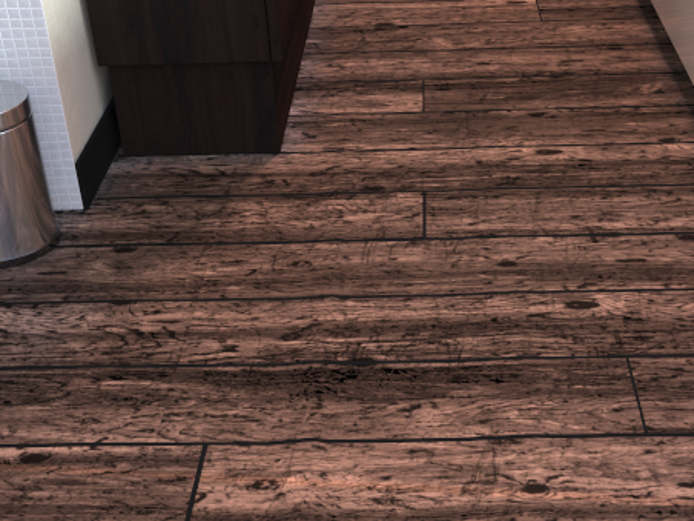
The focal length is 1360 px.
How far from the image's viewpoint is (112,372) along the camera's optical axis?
81.2 inches

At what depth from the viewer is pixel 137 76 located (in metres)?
2.73

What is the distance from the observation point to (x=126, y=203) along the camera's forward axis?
2615 millimetres

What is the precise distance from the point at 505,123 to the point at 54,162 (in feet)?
3.10

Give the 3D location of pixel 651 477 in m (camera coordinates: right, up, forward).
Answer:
(0.40, -0.28, 1.76)

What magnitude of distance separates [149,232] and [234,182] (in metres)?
0.25

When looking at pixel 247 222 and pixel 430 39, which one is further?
pixel 430 39

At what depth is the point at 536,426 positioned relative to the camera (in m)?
1.87

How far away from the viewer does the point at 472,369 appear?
201 cm

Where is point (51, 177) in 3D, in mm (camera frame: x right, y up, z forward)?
(-550, 154, 2568)

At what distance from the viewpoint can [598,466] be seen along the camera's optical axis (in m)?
1.78

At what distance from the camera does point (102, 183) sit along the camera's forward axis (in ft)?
8.88

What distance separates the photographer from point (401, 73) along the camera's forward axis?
3.21 m

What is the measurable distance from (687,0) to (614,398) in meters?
1.12

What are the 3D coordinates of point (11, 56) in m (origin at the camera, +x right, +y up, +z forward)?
(-0.59, 0.36, 2.44)

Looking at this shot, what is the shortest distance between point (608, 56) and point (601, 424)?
1.57m

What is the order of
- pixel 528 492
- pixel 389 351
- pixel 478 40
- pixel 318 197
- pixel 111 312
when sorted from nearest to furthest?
1. pixel 528 492
2. pixel 389 351
3. pixel 111 312
4. pixel 318 197
5. pixel 478 40

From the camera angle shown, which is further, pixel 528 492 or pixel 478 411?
pixel 478 411

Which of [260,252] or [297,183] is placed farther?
[297,183]

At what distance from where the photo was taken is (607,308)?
216cm

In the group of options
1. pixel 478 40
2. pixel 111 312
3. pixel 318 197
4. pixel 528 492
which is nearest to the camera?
pixel 528 492

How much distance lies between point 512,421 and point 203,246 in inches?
30.3

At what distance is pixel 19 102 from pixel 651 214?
1.12m
